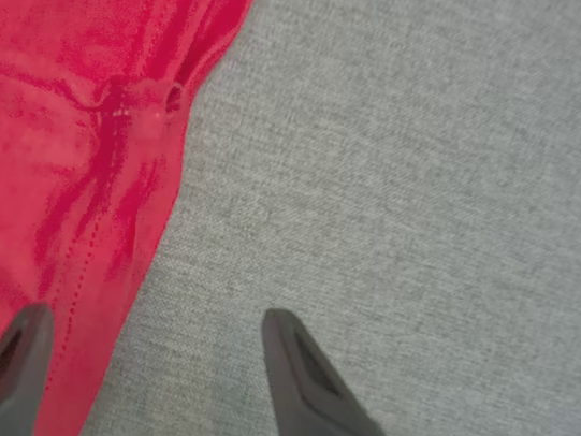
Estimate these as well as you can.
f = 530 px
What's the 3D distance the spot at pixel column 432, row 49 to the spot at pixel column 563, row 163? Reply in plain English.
Somewhere around 4.9 cm.
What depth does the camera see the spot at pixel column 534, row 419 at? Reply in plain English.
The camera is 16.9 cm from the spot at pixel column 534, row 419.
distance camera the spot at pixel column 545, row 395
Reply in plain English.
Roughly 17.0 cm.
